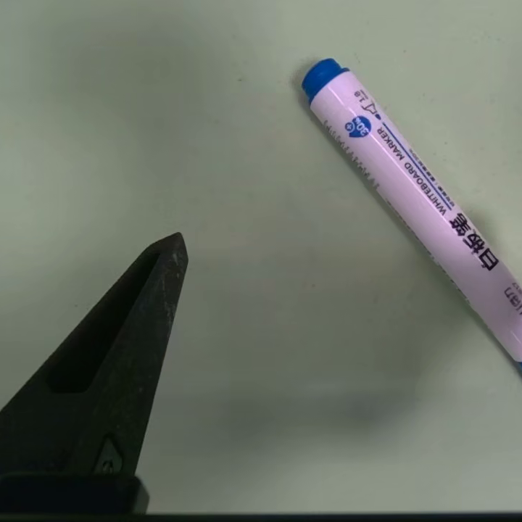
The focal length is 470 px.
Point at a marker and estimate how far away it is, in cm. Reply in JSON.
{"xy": [431, 210], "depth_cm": 13.7}
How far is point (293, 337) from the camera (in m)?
0.152
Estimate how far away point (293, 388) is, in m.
0.152
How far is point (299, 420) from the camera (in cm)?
15.2
